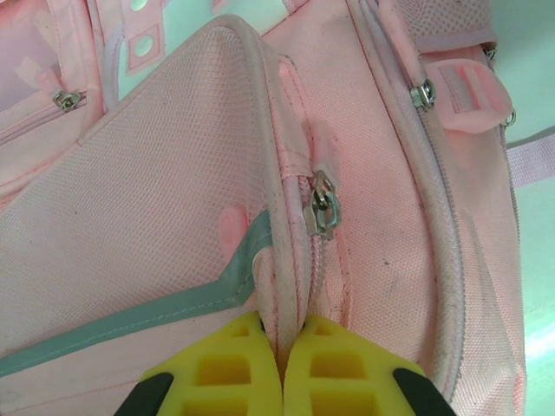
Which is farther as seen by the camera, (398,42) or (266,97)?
(398,42)

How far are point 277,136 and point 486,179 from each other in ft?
0.286

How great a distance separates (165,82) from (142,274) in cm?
6.9

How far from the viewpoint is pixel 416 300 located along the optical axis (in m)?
0.098

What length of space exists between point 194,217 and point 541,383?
0.779 feet

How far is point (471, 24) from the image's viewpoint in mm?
137

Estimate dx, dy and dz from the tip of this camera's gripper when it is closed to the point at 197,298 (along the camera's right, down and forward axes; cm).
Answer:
(-2.8, -0.5, 1.9)

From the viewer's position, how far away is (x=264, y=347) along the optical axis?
0.072 m

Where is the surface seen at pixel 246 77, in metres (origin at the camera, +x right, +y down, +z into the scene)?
(-0.009, -0.036, 0.095)

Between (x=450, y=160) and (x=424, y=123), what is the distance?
0.015 m

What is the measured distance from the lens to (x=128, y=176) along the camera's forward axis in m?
0.127

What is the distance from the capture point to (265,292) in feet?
0.255

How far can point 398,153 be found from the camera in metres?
0.109

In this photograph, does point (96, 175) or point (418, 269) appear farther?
point (96, 175)

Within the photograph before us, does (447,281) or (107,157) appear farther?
(107,157)

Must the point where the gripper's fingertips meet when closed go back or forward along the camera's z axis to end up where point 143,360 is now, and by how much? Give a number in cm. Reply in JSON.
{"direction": "forward", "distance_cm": 3.5}

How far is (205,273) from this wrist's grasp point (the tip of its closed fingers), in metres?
0.034

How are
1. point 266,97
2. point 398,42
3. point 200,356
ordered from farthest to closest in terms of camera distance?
point 398,42
point 266,97
point 200,356

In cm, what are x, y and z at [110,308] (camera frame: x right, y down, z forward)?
(-6.8, 4.1, 13.7)

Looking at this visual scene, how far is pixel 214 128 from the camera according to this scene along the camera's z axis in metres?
0.107

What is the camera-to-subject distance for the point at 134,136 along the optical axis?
12.5cm

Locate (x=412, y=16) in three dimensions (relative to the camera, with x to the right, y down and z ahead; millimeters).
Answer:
(54, -76, 135)

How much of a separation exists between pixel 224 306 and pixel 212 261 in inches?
0.58

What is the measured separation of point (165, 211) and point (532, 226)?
227 mm

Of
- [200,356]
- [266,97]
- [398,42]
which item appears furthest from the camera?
[398,42]

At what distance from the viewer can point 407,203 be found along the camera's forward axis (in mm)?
105

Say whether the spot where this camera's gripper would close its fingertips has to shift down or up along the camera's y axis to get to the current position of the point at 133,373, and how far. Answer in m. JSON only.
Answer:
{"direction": "down", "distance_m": 0.030}
